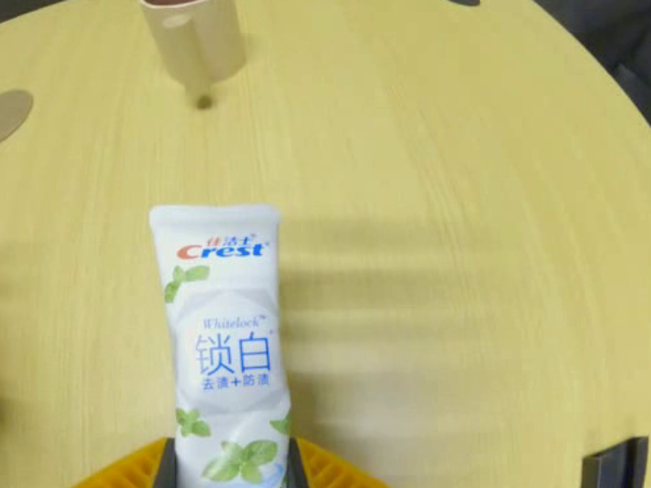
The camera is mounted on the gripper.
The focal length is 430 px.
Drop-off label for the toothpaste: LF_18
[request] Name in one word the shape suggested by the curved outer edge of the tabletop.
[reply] Round
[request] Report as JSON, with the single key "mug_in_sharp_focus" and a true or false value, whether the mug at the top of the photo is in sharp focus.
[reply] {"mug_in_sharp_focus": false}
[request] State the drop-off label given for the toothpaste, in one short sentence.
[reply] The drop-off label for the toothpaste is LF_18.
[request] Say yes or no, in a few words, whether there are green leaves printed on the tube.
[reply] Yes, green leaves are printed.
[request] Find the depth of the point at (221, 78).
[reply] Looks like 316 millimetres.
